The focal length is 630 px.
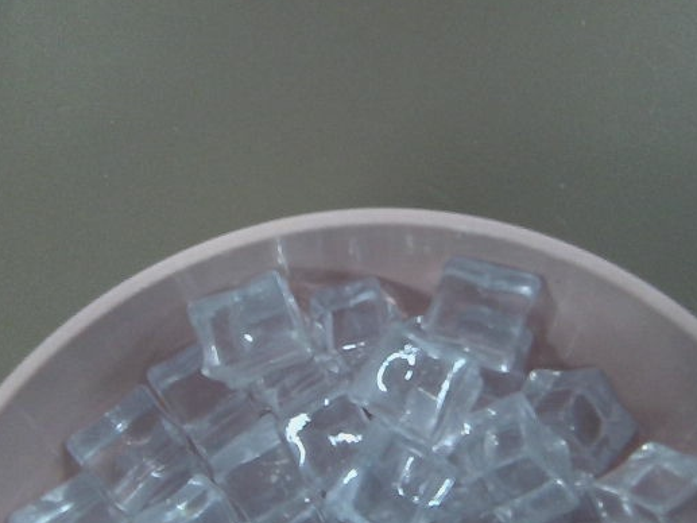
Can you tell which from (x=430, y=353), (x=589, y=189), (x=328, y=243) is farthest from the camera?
(x=589, y=189)

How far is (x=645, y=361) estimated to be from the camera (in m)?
0.145

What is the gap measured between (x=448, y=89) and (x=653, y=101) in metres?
0.077

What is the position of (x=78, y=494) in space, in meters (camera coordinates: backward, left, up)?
(-0.156, 0.068, -0.058)

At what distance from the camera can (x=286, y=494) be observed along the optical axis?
0.547ft

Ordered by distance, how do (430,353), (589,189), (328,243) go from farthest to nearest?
(589,189)
(430,353)
(328,243)

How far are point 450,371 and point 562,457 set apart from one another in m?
0.038

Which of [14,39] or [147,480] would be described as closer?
[147,480]

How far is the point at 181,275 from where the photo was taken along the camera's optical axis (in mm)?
133

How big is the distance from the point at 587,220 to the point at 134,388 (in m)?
0.167

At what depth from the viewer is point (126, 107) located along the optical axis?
0.236m

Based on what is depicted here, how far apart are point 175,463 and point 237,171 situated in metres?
0.111

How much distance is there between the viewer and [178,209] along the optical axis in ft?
0.761

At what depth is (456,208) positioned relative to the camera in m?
0.232

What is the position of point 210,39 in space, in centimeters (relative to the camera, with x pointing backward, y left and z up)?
(-23.8, 5.3, 8.5)

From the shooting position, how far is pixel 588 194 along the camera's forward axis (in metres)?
0.233

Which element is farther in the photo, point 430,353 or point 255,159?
point 255,159

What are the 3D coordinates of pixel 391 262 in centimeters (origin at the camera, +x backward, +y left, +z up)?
(-14.4, -1.0, 0.0)

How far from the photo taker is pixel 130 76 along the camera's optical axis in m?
0.237

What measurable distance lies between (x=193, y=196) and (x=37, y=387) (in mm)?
113

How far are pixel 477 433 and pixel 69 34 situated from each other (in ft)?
0.680

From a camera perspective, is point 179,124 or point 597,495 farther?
point 179,124

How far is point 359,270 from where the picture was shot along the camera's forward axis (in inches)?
5.81
